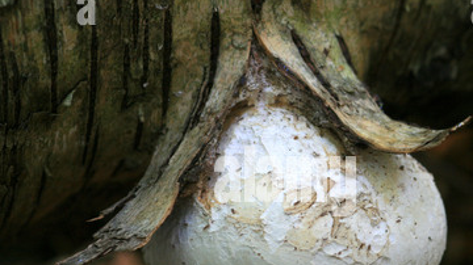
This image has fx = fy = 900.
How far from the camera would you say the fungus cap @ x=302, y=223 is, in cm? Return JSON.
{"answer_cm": 22.6}
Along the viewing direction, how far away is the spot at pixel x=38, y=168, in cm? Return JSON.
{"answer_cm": 24.8}
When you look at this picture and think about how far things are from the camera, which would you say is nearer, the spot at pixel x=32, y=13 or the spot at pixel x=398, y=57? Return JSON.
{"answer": "spot at pixel x=32, y=13"}
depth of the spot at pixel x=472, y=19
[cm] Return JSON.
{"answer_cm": 29.5}
